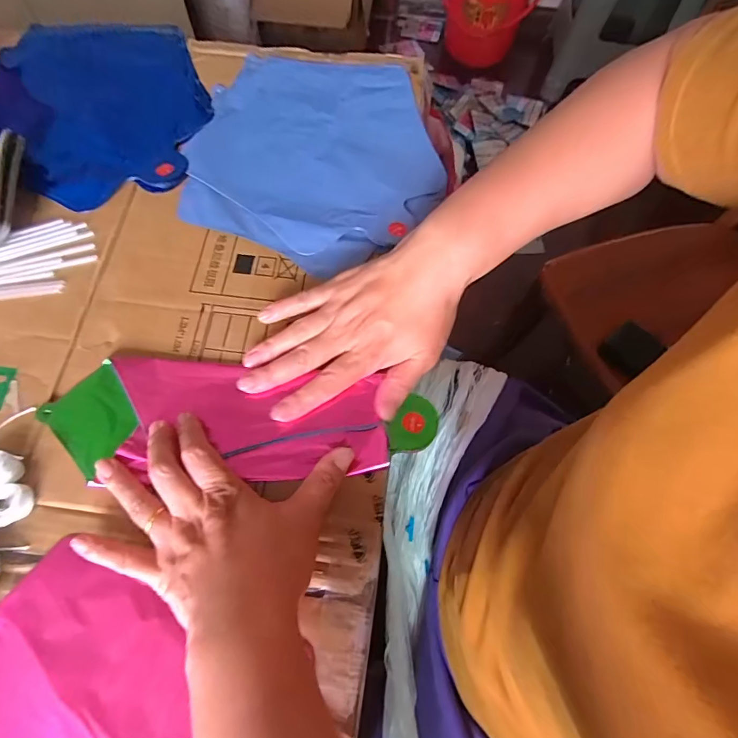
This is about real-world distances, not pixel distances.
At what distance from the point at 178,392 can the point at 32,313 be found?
0.142 m

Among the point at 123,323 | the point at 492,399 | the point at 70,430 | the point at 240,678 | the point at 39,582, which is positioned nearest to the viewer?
the point at 240,678

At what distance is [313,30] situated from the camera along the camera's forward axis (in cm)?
135.0

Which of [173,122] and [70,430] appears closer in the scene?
[70,430]

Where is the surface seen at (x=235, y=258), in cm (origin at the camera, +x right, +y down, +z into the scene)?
(-11.2, -9.2, 35.6)

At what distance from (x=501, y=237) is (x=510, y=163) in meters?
0.049

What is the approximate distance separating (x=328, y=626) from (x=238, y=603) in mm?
79

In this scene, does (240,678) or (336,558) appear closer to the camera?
(240,678)

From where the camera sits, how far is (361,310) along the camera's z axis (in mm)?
303

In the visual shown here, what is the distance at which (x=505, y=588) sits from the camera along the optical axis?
302 millimetres

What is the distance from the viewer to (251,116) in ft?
1.370

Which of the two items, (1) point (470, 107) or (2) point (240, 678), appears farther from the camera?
(1) point (470, 107)

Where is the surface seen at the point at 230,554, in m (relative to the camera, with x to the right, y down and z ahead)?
(-0.075, 0.102, 0.229)

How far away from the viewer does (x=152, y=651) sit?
0.801 feet

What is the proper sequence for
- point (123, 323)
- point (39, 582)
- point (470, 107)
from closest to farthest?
point (39, 582)
point (123, 323)
point (470, 107)

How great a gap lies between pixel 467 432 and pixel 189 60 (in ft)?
1.616

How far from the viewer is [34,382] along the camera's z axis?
30.9 centimetres

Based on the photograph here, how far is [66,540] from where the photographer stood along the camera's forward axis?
27.2cm

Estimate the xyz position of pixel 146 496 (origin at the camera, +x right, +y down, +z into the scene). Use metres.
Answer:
(-0.143, 0.082, 0.268)

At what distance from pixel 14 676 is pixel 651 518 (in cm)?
35.1

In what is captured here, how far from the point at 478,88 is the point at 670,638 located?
6.109 ft

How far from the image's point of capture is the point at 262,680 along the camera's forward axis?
181 mm

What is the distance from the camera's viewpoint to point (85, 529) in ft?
0.898
